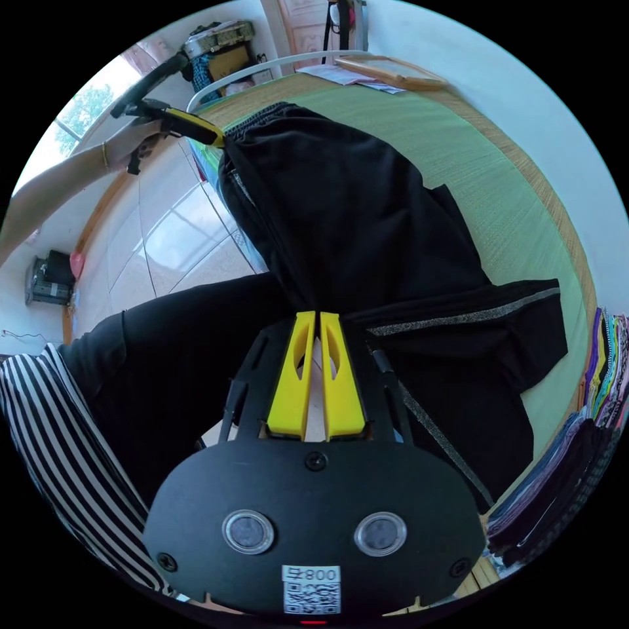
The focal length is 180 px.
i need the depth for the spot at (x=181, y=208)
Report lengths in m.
about 1.172m
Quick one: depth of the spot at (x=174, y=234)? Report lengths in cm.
about 118.2cm
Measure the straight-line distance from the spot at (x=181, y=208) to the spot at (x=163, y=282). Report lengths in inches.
about 26.8in
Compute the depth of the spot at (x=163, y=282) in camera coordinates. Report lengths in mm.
about 1149mm
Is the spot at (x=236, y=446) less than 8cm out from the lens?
yes
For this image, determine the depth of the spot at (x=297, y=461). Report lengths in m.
about 0.045m
